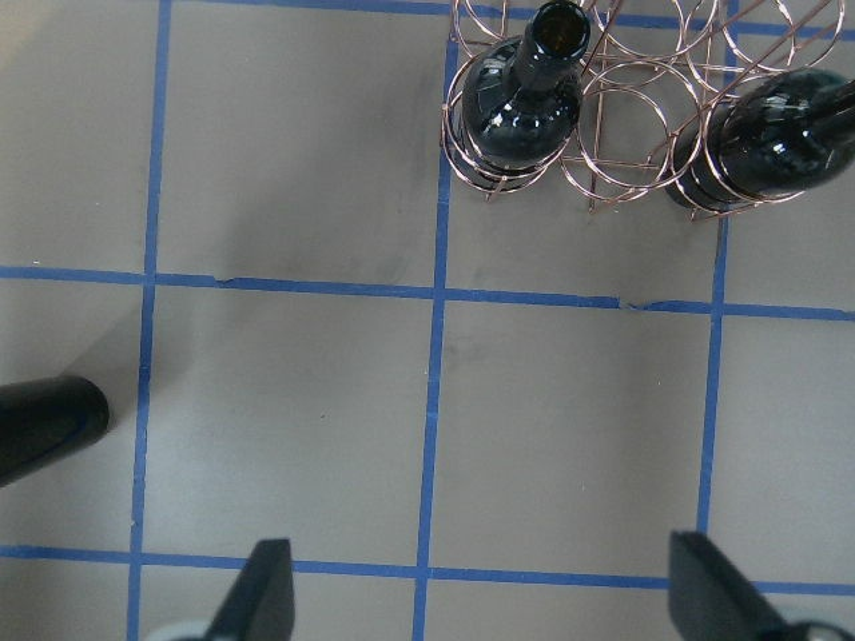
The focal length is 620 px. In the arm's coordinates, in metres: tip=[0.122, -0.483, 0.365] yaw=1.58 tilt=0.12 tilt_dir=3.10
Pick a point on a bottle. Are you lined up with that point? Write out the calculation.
Bottle: at (782, 140)
Where the gripper would land: (444, 402)
Offset right in the picture ≈ 0.192 m
Offset up in the picture ≈ 0.163 m
Picture right, in the arm's axes = (cos(yaw), sin(yaw)) = (cos(1.58), sin(1.58)) = (-0.009, 1.000)
Picture up, in the arm's axes = (-sin(yaw), cos(yaw)) = (-1.000, -0.009)
Move = offset right * picture right + offset up * picture up = 0.192 * (-0.009, 1.000) + 0.163 * (-1.000, -0.009) = (-0.165, 0.191) m
New position = tip + move = (0.122, -0.483) + (-0.165, 0.191) = (-0.043, -0.292) m
Length of the move = sqrt((-0.165)^2 + 0.191^2) = 0.252 m
Lined up (within 0.02 m)? 0.252 >= 0.02, so no
